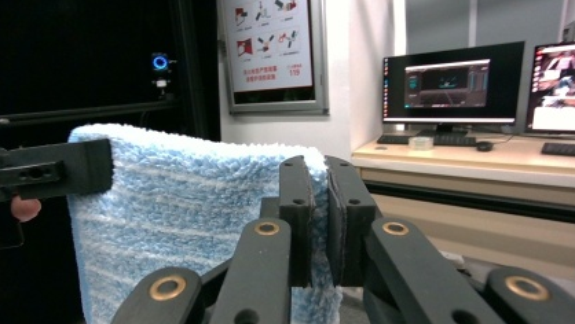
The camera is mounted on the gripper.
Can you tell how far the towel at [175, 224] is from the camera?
5.2 in.
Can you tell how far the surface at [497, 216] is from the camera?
44.5 in.
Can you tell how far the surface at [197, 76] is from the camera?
56.4 in.
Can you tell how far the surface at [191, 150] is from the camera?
5.2 in.
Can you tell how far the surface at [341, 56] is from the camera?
50.8 in.
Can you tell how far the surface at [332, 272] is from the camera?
3.4 in.
